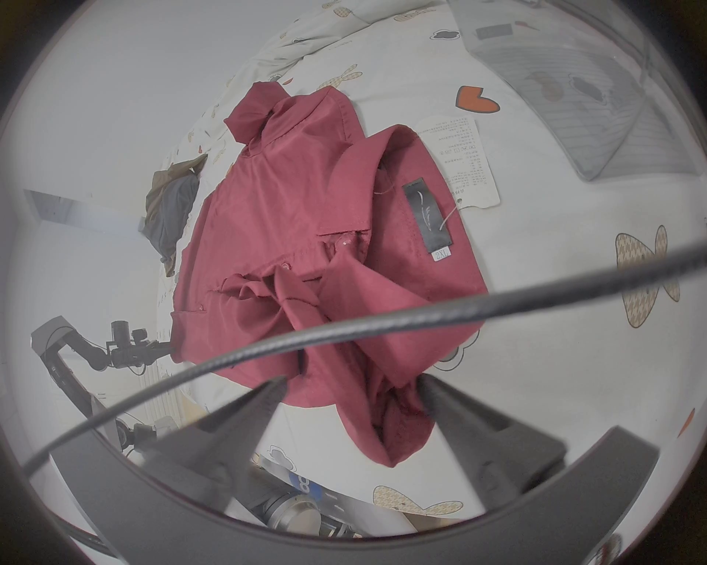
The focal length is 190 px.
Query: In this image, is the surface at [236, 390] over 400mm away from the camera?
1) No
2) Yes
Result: 1) No
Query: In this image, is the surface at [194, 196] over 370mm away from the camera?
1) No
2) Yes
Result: 2) Yes
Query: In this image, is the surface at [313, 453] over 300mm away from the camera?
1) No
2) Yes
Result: 1) No
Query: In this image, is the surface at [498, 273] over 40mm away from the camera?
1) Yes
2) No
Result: 1) Yes
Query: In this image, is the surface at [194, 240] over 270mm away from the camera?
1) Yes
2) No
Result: 1) Yes
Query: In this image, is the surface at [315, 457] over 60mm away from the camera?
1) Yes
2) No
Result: 1) Yes
